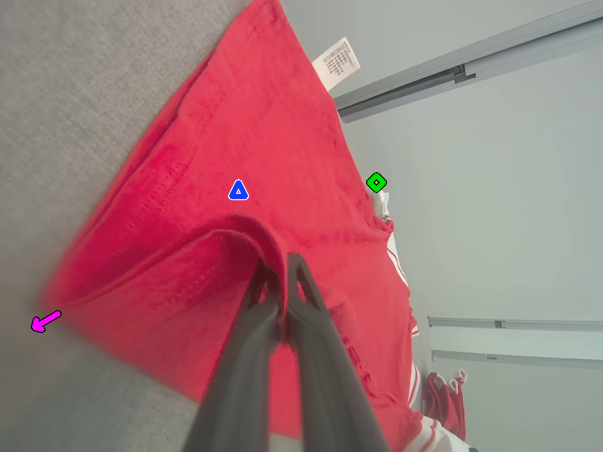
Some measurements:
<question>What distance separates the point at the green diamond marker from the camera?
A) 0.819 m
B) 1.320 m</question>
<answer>A) 0.819 m</answer>
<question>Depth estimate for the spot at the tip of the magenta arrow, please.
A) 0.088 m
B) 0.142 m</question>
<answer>A) 0.088 m</answer>
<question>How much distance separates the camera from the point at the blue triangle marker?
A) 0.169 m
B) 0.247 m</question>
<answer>A) 0.169 m</answer>
